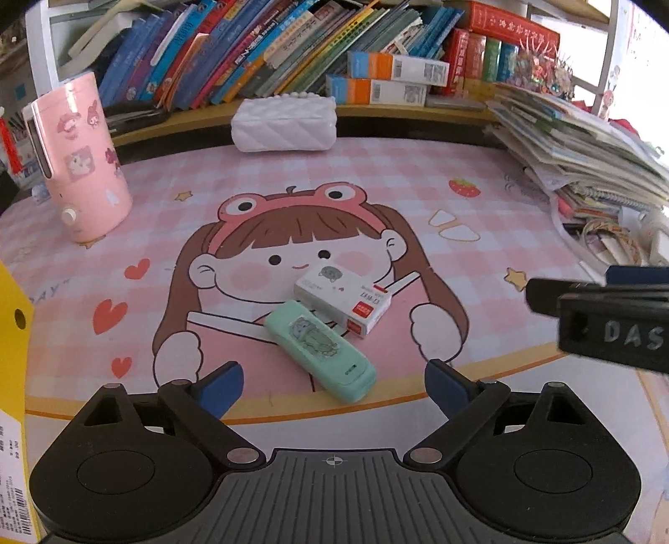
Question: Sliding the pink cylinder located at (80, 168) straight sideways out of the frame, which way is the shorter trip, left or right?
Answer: left

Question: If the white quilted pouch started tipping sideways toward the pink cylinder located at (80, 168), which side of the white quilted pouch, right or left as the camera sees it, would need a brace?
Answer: left

